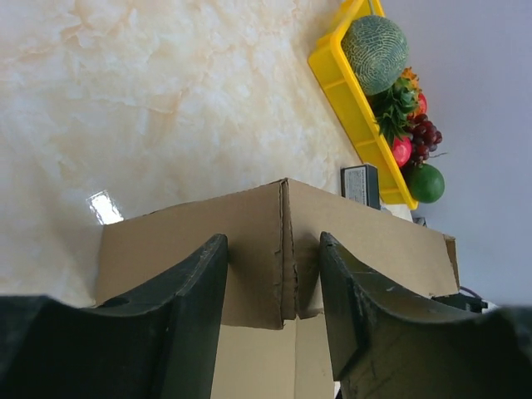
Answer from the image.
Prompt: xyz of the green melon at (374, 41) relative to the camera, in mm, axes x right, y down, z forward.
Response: (153, -233, 474)

